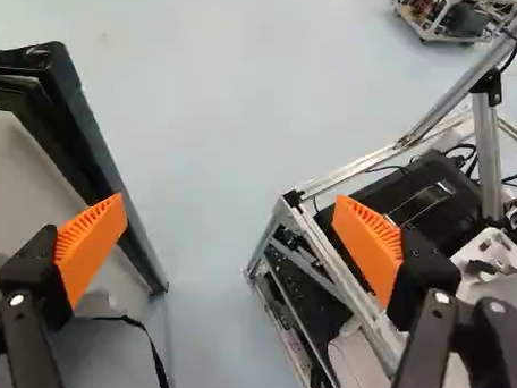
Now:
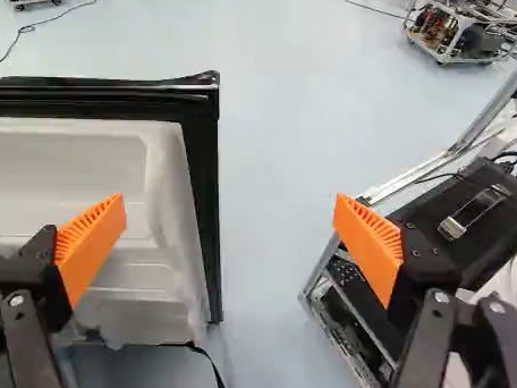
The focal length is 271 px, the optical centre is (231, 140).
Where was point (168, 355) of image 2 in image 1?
[105, 328]
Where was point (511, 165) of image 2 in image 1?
[463, 159]
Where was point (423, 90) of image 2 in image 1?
[401, 67]
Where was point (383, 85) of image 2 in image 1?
[362, 59]
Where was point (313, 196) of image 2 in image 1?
[274, 172]
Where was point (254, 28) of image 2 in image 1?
out of view
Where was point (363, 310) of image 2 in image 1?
[294, 296]
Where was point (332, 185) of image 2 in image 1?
[295, 161]
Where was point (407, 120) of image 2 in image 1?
[380, 98]
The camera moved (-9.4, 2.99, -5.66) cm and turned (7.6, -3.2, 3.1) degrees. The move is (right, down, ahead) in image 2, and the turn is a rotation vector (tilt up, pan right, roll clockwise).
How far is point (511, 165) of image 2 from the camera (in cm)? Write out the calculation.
Same point in image 1: (463, 159)
Lens distortion: too large to triangulate
Depth ≈ 55.4 cm
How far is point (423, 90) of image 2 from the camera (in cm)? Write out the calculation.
Same point in image 1: (401, 67)
Lens distortion: small
Corrected for the turn = (401, 67) rotated by (-7.6, 3.2, -3.1) degrees = (414, 93)
Parallax in x = 414 − 423 = -9 px, too small to triangulate
Depth ≈ 167.2 cm
